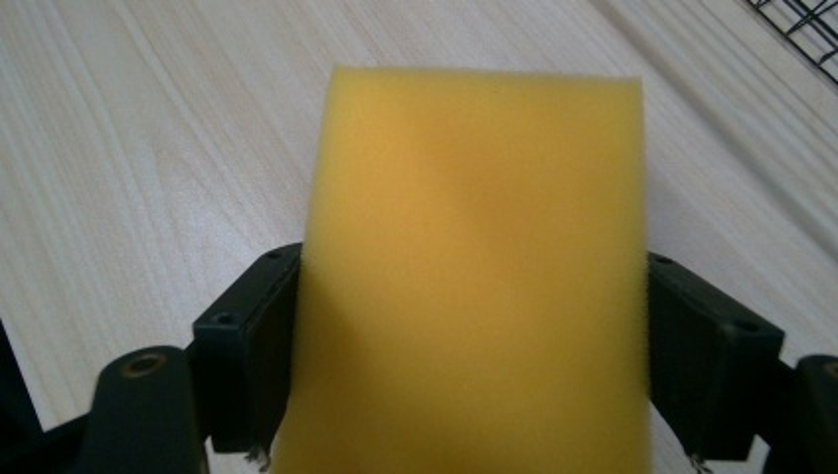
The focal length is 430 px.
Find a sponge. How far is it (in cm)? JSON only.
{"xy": [475, 245], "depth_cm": 8.3}
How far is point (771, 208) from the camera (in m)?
0.12
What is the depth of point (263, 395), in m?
0.07
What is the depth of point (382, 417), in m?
0.08
